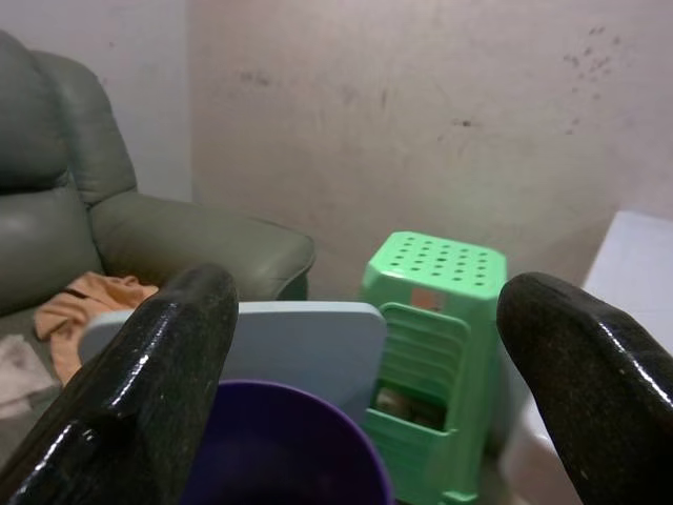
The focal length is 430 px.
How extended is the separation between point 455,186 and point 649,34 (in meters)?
0.441

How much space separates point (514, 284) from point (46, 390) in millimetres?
780

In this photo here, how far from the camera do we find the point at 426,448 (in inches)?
32.92

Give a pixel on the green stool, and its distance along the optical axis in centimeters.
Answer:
(432, 347), 79.5 centimeters

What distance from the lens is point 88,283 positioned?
2.812ft

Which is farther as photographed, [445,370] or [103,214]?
[103,214]

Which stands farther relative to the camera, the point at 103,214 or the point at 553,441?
the point at 103,214

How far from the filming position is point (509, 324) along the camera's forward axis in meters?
0.098

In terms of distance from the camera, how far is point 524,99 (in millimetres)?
877

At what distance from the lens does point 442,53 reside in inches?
36.80

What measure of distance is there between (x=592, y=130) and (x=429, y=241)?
0.383 m

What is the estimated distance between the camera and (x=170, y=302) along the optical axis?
7.5 centimetres

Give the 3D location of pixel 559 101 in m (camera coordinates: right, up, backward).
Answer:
(0.439, 0.300, -0.849)

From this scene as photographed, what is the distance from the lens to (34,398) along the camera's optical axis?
0.645 m

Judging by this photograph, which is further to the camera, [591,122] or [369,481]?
[591,122]

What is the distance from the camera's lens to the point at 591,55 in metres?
0.814

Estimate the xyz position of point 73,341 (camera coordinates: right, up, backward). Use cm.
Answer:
(-46.8, -15.7, -74.0)

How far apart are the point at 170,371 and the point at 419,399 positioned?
33.41 inches
